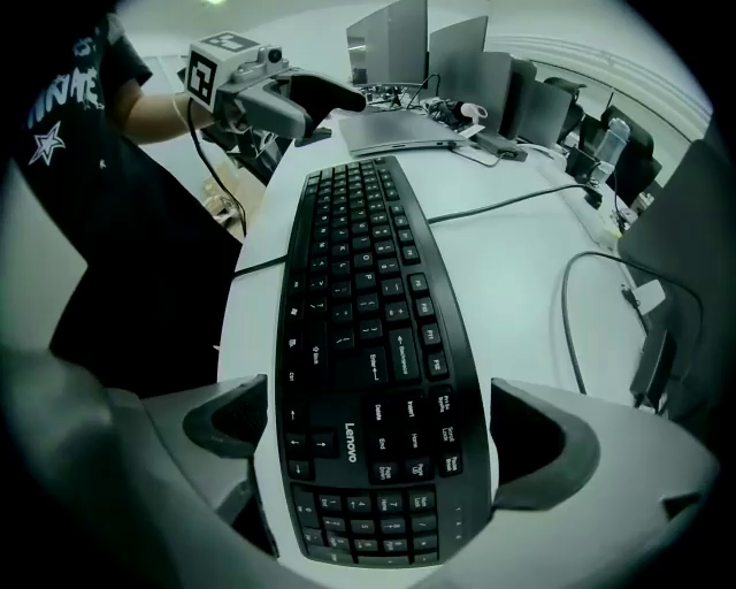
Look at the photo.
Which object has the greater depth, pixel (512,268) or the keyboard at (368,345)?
pixel (512,268)
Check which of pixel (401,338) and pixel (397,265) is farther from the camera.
Farther: pixel (397,265)
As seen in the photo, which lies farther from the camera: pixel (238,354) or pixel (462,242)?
That would be pixel (462,242).
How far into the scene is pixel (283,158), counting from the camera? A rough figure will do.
I'd estimate 15 inches.
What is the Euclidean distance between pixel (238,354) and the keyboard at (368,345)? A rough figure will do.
I'd say 5 inches.
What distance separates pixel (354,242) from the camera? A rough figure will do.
It's roughly 6 inches from the lens.
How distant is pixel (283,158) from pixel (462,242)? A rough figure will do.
Somewhere around 20 inches.
